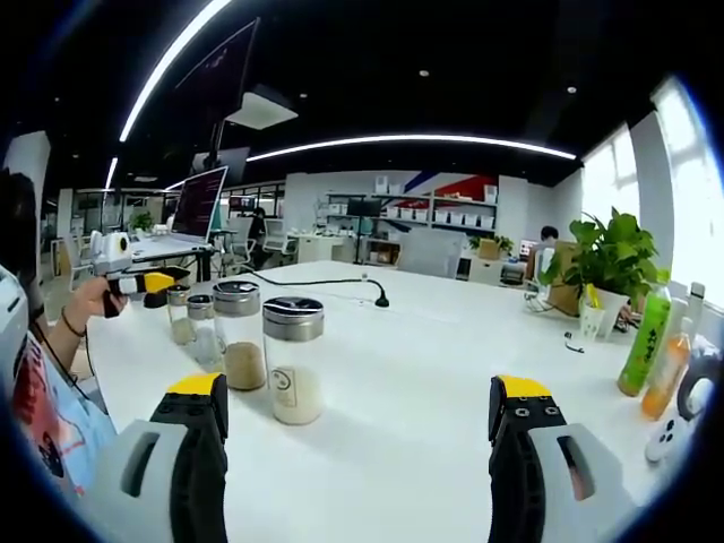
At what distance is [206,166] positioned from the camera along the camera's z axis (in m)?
1.51

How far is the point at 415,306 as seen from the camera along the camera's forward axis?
628mm

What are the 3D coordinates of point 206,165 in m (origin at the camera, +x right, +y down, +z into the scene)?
(-1.253, -0.859, 1.511)

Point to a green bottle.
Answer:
(645, 339)

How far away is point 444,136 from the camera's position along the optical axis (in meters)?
3.06

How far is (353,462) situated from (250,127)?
4.10m

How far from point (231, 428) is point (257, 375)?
7.6 centimetres

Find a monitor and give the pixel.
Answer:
(199, 201)

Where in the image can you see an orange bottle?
(670,373)

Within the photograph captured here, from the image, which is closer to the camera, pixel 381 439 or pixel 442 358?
pixel 381 439

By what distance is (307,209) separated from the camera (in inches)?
209.20

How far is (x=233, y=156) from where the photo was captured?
5.564 feet

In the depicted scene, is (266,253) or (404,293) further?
(266,253)

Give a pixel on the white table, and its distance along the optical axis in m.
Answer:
(430, 385), 0.279 m

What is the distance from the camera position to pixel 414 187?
491.9cm

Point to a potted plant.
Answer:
[611,266]

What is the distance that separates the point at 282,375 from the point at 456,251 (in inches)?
57.69

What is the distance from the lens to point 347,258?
450.0cm

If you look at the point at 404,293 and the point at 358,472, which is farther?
the point at 404,293

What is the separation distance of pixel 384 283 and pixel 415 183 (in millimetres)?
4620

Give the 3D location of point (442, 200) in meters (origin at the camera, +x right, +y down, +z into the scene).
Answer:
(1.771, -1.505, 4.746)

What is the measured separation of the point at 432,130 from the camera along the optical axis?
319.8 centimetres
